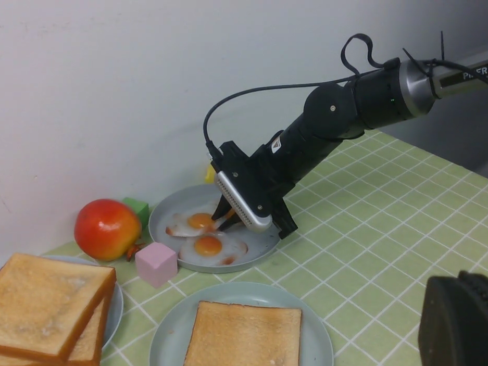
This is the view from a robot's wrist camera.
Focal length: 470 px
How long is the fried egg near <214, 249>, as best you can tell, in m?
0.091 m, roughly.
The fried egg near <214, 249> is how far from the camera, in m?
Around 0.634 m.
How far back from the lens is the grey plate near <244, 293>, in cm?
It's about 57.8 cm away.
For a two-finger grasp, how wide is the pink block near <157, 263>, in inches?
Roughly 2.0 in.
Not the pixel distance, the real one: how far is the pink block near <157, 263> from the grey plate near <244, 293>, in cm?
Close to 11.2 cm.
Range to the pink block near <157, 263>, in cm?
56.3 cm or so.
